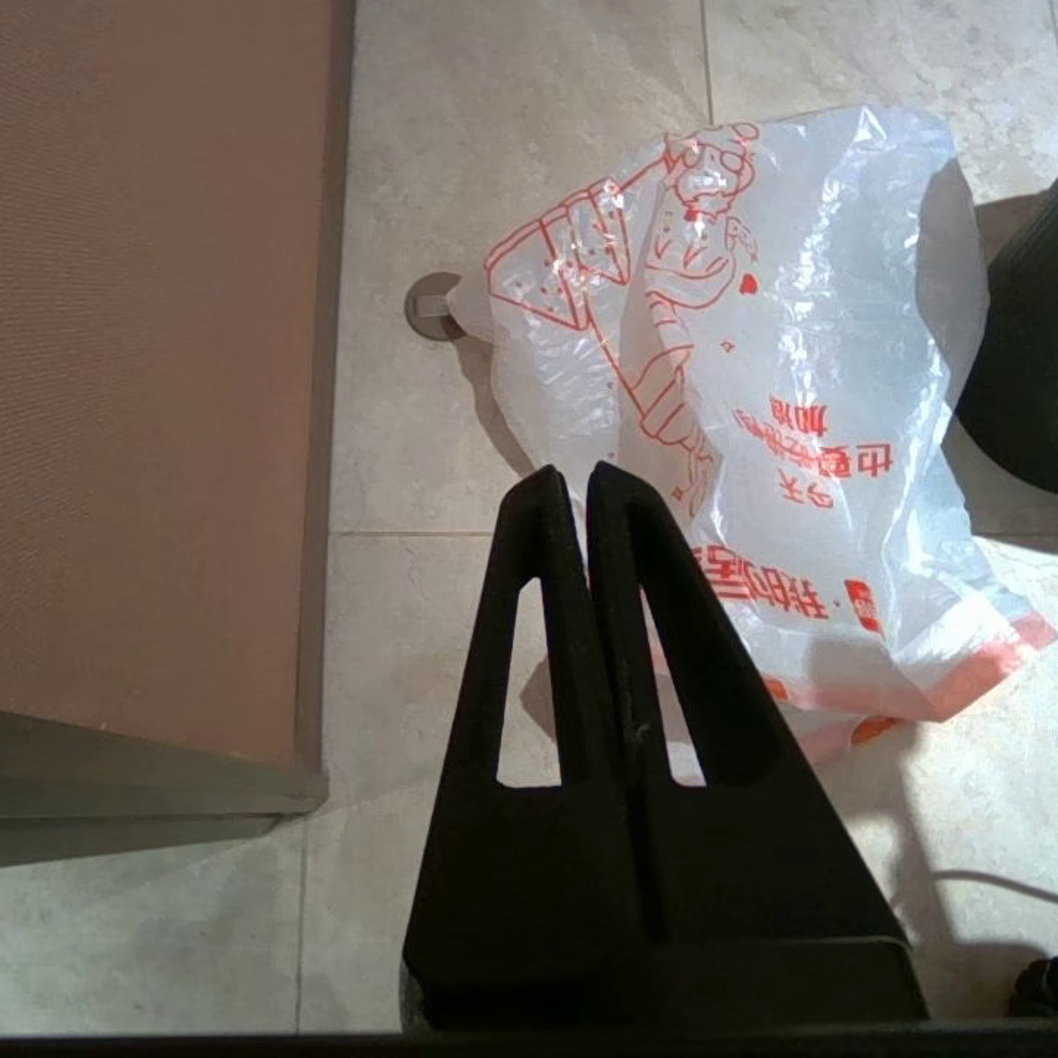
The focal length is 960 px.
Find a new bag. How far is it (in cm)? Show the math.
Location: (772, 384)
Endpoints: (637, 157), (964, 707)
Apparent size = √((964 − 637)² + (707 − 157)²) = 640 px
Physical size ≈ 40.6 cm
Depth = focal length × physical size ÷ apparent size = 960 × 40.6 ÷ 640 = 60.9 cm
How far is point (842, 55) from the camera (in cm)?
85.9
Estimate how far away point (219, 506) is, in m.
0.461
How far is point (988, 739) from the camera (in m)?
0.660
